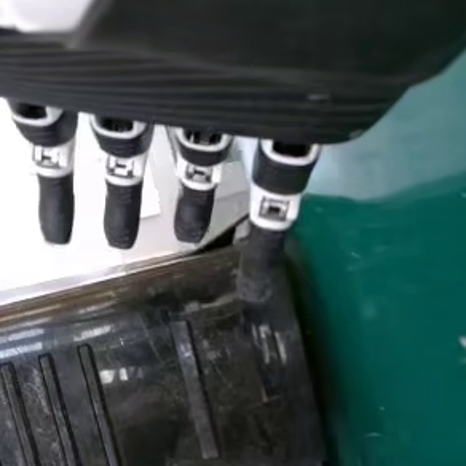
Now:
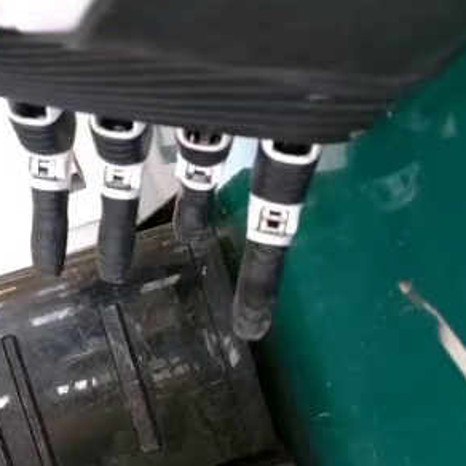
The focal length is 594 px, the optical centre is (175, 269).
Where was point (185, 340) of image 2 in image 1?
[249, 358]
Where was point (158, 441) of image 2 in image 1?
[218, 449]
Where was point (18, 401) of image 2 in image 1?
[89, 405]
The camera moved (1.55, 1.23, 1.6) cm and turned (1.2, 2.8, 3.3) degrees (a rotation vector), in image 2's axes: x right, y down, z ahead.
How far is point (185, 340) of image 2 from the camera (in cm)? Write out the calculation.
Match in image 1: (249, 358)
Lens distortion: small
Corrected for the turn = (249, 358) rotated by (-1.2, -2.8, -3.3) degrees = (225, 367)
Disparity in x = 225 - 185 = 40 px
Pixels from centre = 225 - 175 = 50 px
Depth = (focal length * move right - pixels from centre * move ahead) / disparity = (594 * 1.55 - 50 * 1.6) / 40 = (920.7 - 80) / 40 = 840.7 / 40 = 21.0 cm
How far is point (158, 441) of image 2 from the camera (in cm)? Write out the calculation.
Match in image 1: (218, 449)
Lens distortion: too large to triangulate
Estimated depth ~ 21.3 cm
